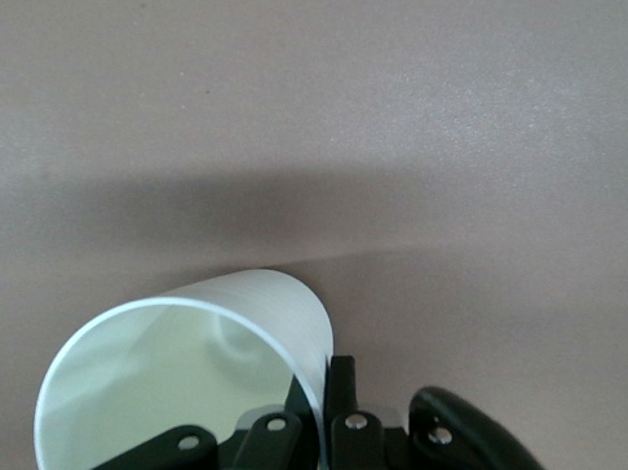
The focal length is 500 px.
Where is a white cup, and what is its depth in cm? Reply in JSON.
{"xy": [209, 351], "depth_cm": 20.2}
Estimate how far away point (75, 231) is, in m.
0.202
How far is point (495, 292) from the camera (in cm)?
20.0
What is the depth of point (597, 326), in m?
0.200
